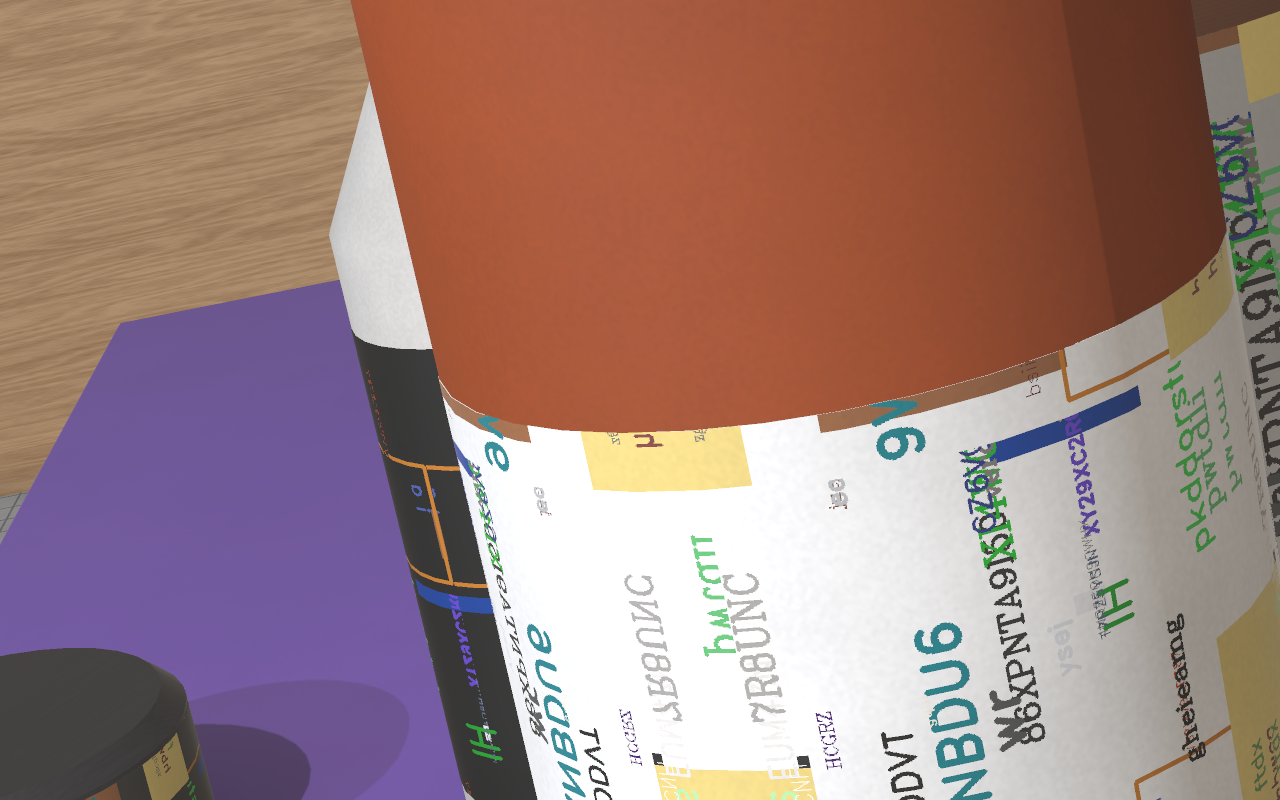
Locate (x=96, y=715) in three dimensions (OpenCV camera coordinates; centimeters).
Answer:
(-10.3, 6.0, 62.6)

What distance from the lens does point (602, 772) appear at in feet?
1.16

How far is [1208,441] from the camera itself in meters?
0.34

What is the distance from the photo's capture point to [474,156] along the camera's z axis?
1.088 feet

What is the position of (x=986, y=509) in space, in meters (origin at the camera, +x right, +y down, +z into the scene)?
(0.034, 0.011, 0.330)

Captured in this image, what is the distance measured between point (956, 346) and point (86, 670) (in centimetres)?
35.9

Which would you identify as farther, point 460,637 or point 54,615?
point 54,615

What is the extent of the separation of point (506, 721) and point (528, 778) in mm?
11

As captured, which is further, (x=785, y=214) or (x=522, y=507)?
(x=522, y=507)

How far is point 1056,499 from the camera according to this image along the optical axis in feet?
1.09

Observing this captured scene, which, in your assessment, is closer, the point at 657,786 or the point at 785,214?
the point at 785,214

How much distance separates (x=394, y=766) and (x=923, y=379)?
0.36 meters

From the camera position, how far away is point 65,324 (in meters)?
3.09

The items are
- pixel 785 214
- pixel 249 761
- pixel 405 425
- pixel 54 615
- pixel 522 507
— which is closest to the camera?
pixel 785 214

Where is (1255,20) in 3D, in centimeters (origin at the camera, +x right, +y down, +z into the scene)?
(8.2, -5.1, 44.5)

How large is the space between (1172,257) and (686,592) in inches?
2.37

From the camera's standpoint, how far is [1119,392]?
0.33 metres

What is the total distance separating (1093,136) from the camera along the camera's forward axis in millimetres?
328

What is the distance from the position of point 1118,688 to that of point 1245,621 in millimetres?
21

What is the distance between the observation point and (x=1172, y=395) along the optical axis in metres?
0.34

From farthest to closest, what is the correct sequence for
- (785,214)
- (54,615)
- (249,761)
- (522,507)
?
(54,615) → (249,761) → (522,507) → (785,214)

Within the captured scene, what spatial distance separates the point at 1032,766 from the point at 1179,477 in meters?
0.03

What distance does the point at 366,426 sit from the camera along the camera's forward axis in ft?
2.91
